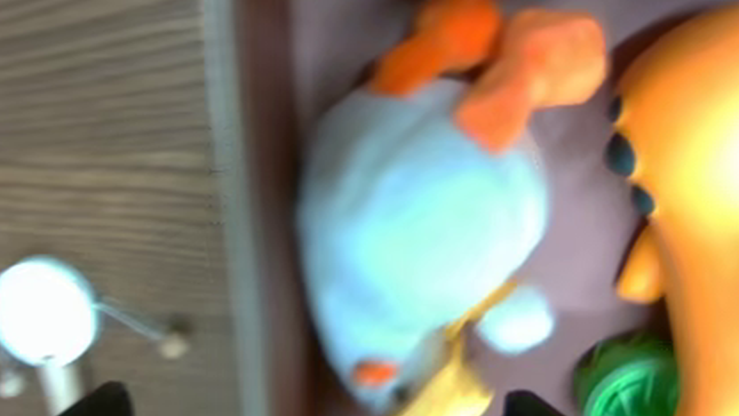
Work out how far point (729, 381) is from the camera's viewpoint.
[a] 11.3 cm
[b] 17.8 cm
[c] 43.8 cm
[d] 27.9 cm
[b] 17.8 cm
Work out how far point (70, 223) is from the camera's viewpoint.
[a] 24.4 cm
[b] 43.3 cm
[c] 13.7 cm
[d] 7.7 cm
[a] 24.4 cm
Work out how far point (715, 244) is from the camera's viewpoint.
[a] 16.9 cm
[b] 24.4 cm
[a] 16.9 cm
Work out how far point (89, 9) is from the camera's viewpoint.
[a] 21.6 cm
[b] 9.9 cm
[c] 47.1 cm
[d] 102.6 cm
[a] 21.6 cm
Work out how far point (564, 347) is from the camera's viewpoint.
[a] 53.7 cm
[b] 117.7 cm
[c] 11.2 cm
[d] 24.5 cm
[d] 24.5 cm
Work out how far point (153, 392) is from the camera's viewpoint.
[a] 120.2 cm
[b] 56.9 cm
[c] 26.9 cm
[c] 26.9 cm
